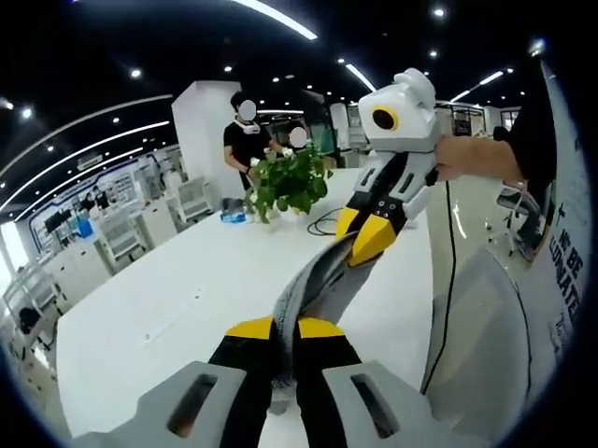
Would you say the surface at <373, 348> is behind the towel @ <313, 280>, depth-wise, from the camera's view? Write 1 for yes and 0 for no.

1

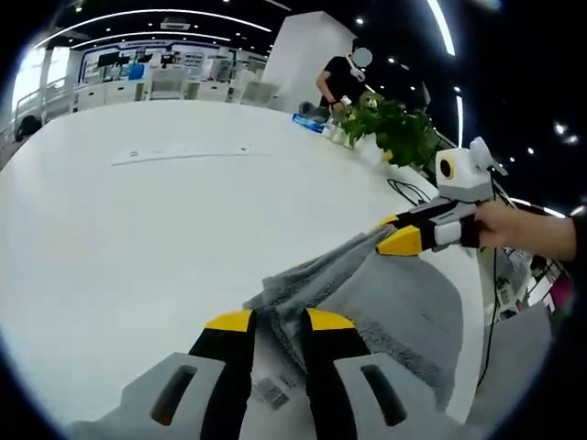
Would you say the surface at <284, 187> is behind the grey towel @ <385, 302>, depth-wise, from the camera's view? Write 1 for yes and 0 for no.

1

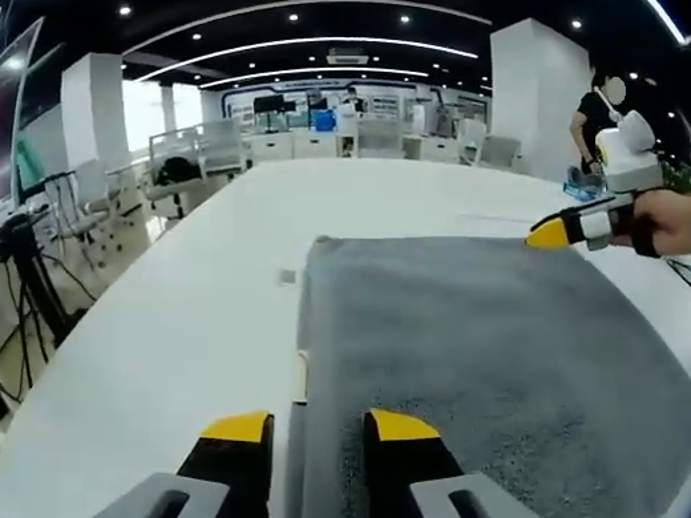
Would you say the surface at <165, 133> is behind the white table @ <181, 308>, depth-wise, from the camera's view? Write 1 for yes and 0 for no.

1

